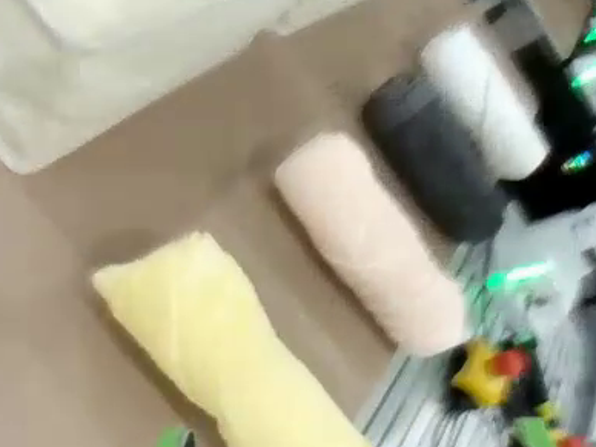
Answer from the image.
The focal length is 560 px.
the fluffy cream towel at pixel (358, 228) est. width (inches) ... 3.0
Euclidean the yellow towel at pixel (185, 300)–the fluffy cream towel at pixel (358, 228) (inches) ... 7.0
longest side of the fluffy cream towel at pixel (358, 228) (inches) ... 8.5
